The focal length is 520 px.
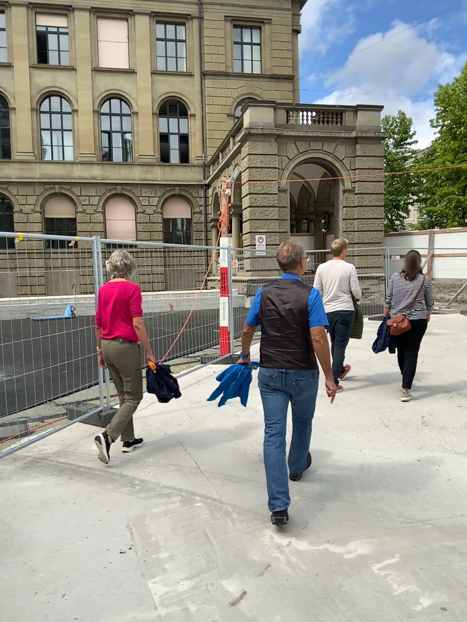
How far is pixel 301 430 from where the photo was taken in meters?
3.64

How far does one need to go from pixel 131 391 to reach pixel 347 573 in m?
2.40

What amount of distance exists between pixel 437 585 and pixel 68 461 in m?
3.06

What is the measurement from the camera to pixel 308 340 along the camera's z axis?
3.20 m

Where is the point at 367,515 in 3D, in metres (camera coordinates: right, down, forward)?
(0.81, 1.26, 3.16)

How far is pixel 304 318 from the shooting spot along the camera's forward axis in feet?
10.5

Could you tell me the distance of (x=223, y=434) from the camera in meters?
4.80

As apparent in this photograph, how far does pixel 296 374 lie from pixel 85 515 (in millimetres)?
1654

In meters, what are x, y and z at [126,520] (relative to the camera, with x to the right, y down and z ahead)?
(-0.68, 1.33, 3.26)

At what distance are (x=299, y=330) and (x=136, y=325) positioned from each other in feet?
5.65

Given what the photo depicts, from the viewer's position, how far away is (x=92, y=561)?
282cm

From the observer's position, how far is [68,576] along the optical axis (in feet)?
8.87

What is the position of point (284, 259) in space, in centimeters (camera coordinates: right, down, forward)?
(32, -31, 325)

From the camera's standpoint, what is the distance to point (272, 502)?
306cm

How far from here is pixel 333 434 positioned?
468 centimetres

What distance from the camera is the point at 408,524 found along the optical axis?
303 centimetres

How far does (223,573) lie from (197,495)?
941 mm
